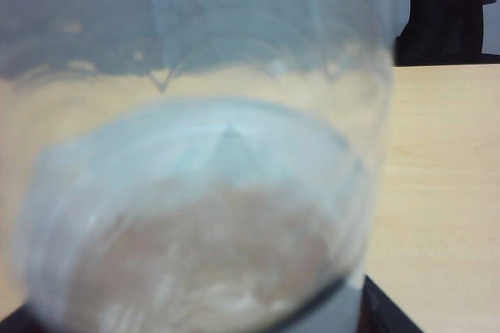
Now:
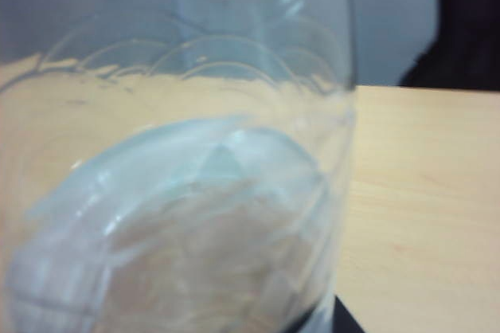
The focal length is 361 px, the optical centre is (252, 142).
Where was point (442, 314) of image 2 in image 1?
[416, 276]
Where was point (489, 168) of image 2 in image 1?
[458, 134]
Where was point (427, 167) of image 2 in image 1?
[397, 139]
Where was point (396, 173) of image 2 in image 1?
[367, 147]
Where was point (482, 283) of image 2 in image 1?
[454, 243]
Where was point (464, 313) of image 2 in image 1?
[438, 273]
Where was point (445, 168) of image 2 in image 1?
[415, 138]
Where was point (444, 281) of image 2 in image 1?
[417, 245]
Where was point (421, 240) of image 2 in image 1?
[394, 208]
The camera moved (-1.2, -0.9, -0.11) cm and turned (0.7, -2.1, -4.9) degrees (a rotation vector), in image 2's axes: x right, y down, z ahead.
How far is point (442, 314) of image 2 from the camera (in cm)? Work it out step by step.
In image 1: (416, 276)
Lens distortion: small
With the camera's turn undone = (416, 276) rotated by (-0.7, 2.1, 4.9) degrees = (420, 298)
Disparity in x = 420 - 442 = -22 px
Pixels from centre = 420 - 252 = 168 px
Depth = (focal length * move right - pixels from centre * move ahead) / disparity = (361 * (-1.2) - 168 * (-0.11)) / (-22) = (-433.2 - (-18.48)) / (-22) = -414.72 / (-22) = 18.9 cm
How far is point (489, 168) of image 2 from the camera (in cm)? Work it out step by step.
In image 1: (458, 134)
Lens distortion: small
With the camera's turn undone = (458, 134) rotated by (-0.7, 2.1, 4.9) degrees = (476, 157)
Disparity in x = 476 - 489 = -13 px
Pixels from centre = 476 - 252 = 224 px
Depth = (focal length * move right - pixels from centre * move ahead) / disparity = (361 * (-1.2) - 224 * (-0.11)) / (-13) = (-433.2 - (-24.64)) / (-13) = -408.56 / (-13) = 31.4 cm
